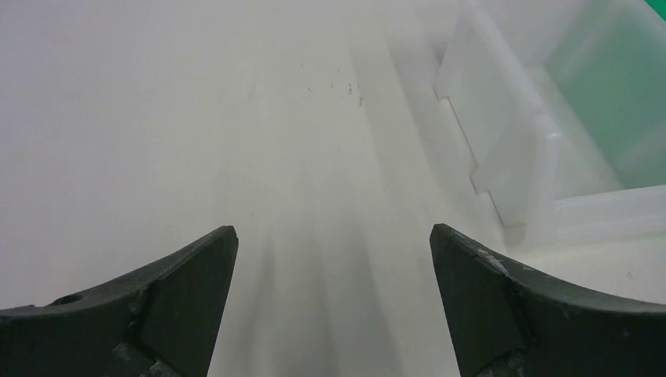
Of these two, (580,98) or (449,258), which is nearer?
(449,258)

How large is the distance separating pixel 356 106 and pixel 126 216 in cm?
18.4

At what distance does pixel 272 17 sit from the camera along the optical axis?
1.096 feet

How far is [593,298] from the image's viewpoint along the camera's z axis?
7.1 cm

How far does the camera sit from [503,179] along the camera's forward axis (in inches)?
8.14

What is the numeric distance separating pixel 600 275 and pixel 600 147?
4.08 inches

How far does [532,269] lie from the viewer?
0.309ft

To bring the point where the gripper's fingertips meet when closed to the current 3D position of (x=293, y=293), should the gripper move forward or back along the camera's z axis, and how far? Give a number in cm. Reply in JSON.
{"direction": "forward", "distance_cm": 4.8}

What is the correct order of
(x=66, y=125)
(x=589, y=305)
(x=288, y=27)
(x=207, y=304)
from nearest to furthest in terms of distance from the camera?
1. (x=589, y=305)
2. (x=207, y=304)
3. (x=66, y=125)
4. (x=288, y=27)

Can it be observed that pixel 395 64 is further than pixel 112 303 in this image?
Yes

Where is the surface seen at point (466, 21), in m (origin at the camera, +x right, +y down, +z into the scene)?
(0.084, -0.110, 0.220)

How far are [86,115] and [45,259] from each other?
118 mm

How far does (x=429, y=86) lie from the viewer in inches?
11.39

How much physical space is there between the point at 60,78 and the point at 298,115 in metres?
0.21

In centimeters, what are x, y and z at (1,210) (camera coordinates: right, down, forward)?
(-21.9, 1.4, 21.9)

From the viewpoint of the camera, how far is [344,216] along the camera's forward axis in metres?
0.22

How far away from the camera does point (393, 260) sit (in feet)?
0.69

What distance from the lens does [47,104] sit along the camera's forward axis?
267 millimetres

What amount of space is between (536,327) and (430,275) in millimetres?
136

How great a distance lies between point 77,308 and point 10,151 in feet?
0.86

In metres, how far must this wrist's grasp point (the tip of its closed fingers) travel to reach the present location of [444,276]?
0.05

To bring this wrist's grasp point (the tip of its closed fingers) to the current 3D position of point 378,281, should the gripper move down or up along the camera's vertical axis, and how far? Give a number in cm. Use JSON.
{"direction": "down", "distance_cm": 3.6}

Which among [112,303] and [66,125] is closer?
[112,303]

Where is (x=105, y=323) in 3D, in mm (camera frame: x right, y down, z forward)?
(-45, 26, 64)

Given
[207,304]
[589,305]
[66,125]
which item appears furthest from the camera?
[66,125]

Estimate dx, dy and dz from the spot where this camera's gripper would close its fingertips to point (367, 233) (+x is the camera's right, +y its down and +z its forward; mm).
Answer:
(20, 10, 68)

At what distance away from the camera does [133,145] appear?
0.816 ft
